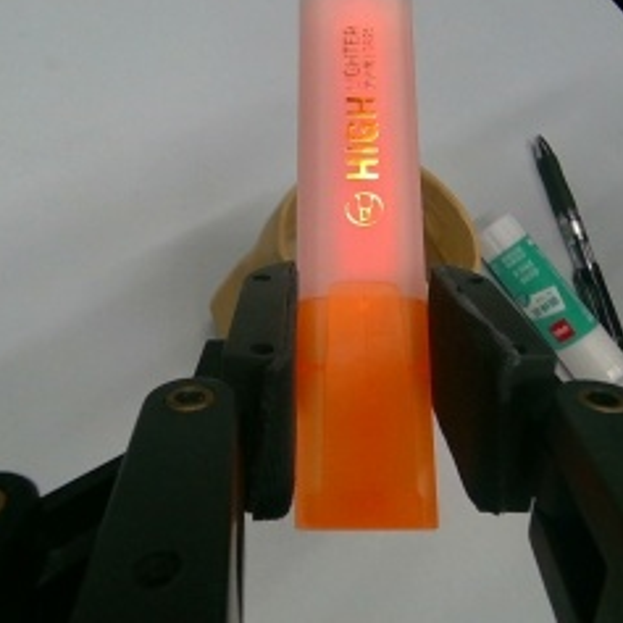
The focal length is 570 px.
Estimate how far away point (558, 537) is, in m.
0.07
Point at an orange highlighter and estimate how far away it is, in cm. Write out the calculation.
Position in the image: (364, 392)
Edge pixels: (298, 260), (421, 260)
Apparent size = 421 - 298 = 123 px
Real size ~ 2.1 cm
Depth = focal length * real size / apparent size = 570 * 2.1 / 123 = 9.7 cm
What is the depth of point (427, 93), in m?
0.34
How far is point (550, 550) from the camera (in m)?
0.07
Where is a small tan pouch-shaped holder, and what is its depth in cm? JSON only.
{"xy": [448, 227], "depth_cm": 21.1}
